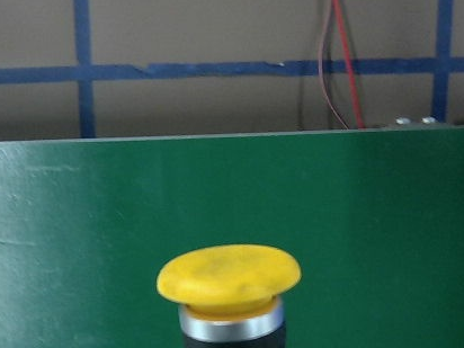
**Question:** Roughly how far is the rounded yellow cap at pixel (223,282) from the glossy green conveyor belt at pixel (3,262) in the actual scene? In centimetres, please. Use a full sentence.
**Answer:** The straight-line distance between the rounded yellow cap at pixel (223,282) and the glossy green conveyor belt at pixel (3,262) is 19.7 cm.

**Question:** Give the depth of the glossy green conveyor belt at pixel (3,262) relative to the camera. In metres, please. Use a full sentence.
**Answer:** From the lens, the glossy green conveyor belt at pixel (3,262) is about 0.298 m away.

